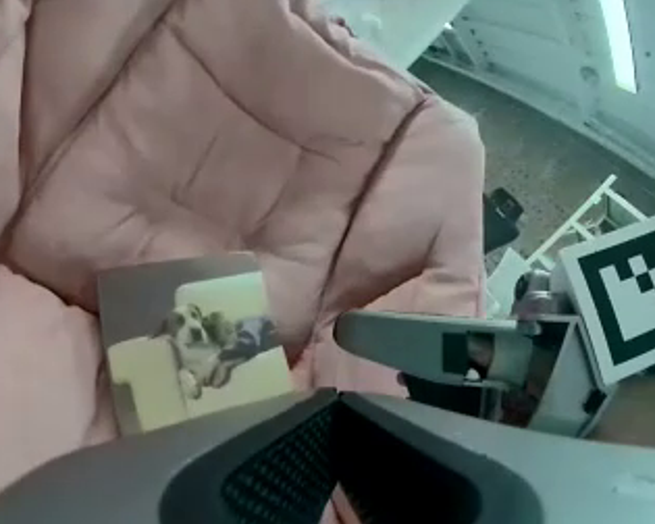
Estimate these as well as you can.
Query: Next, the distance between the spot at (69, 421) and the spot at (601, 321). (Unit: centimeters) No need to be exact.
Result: 37 centimeters
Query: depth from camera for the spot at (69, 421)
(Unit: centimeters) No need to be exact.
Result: 21 centimeters
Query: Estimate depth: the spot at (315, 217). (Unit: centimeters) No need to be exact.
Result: 42 centimeters
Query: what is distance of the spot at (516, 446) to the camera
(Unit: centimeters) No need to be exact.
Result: 7 centimeters
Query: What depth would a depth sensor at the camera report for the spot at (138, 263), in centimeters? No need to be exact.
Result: 31 centimeters
